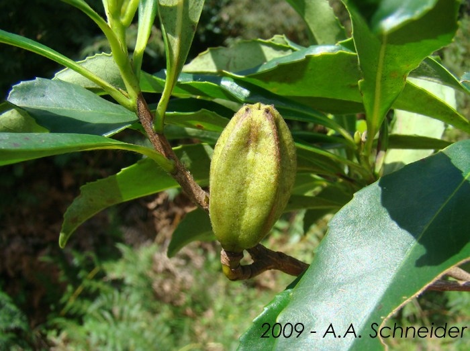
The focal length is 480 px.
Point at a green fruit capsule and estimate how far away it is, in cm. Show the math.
Position in the image: (251, 176)
Edges: (235, 252), (266, 105)
Size in the image = sqrt((266 - 235)^2 + (252 - 105)^2) = 150 px
Actual size: about 3.1 cm
Distance = focal length * actual size / size in the image = 480 * 3.1 / 150 = 9.9 cm
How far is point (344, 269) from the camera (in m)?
0.100
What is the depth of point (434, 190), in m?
0.104
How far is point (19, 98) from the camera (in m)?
0.110
